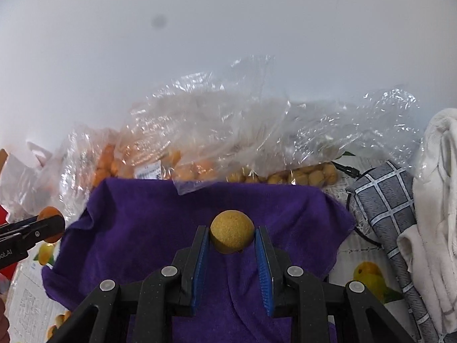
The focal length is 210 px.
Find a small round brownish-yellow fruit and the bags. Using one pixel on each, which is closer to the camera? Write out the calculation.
Small round brownish-yellow fruit: at (232, 231), depth ≈ 11.4 cm
Bags: at (214, 140), depth ≈ 26.8 cm
Comparison: 11.4 < 26.8
Answer: small round brownish-yellow fruit
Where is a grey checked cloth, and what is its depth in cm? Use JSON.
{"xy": [388, 207], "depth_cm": 18.2}
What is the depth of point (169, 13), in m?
0.204
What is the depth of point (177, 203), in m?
0.268
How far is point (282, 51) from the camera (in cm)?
23.2
